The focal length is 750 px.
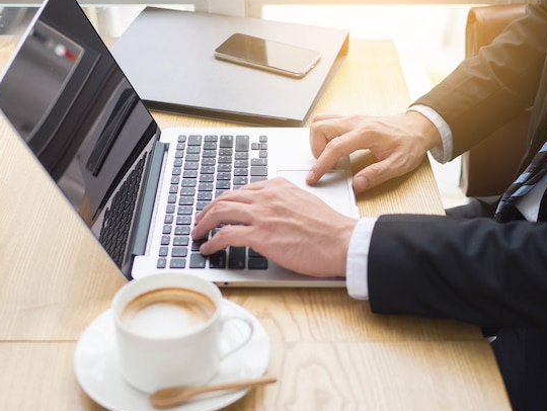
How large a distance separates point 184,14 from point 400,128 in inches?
23.4

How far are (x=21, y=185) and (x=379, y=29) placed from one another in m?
1.03

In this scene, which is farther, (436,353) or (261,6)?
(261,6)

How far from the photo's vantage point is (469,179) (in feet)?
5.04

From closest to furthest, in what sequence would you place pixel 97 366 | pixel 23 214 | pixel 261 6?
pixel 97 366
pixel 23 214
pixel 261 6

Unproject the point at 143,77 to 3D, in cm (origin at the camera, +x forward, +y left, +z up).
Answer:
(125, 22, 21)

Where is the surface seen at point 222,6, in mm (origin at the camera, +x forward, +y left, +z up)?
(1603, 110, 426)

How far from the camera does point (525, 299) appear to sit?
0.75 metres

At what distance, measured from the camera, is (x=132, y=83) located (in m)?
1.23

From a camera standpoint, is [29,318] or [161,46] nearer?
[29,318]

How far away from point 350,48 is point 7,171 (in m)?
0.72

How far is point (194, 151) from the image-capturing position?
1.05 m

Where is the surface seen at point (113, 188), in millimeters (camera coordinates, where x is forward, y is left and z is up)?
(864, 184, 19)

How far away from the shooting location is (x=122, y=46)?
1.34 metres

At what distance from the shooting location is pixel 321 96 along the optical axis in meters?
1.27

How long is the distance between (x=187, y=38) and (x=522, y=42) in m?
0.59

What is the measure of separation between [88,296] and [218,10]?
0.96 metres

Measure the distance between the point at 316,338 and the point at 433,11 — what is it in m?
1.21

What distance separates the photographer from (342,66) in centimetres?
139

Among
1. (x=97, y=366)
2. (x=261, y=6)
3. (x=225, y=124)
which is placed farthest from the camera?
(x=261, y=6)

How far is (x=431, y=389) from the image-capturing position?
686 millimetres

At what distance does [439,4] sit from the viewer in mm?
1649

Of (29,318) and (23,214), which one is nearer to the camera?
(29,318)
